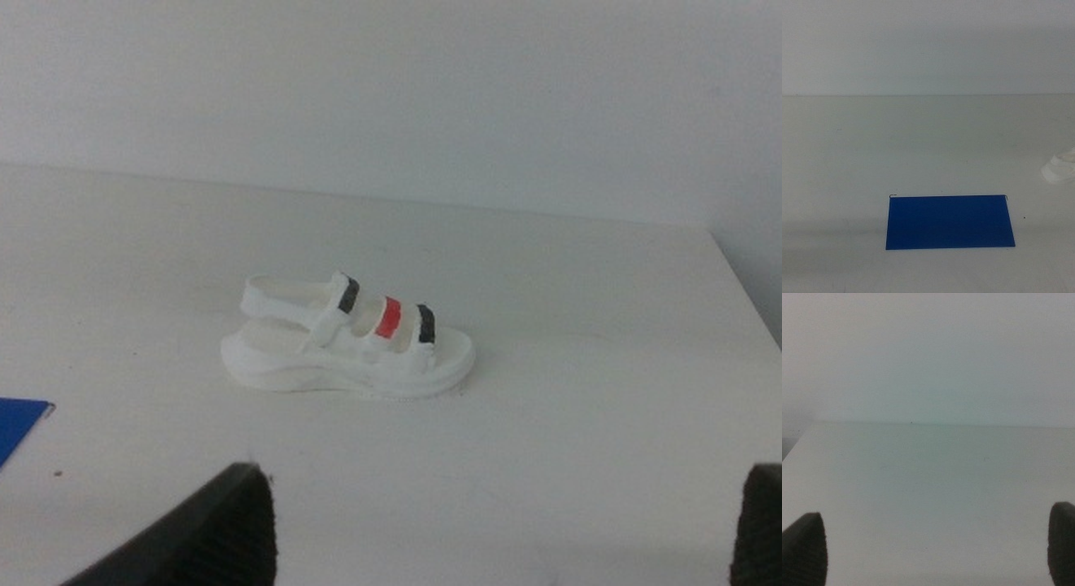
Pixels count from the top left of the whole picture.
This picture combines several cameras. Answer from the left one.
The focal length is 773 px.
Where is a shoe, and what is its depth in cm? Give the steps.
Position in the image: (350, 336)
Edges: (240, 328), (472, 341)
Size in the image = √((472 - 240)² + (341 - 328)²) = 232 px
True size ≈ 13.0 cm
Depth = focal length × true size / size in the image = 773 × 13.0 / 232 = 43.3 cm
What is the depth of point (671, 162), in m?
0.639
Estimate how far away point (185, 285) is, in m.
0.494
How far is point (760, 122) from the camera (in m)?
0.623
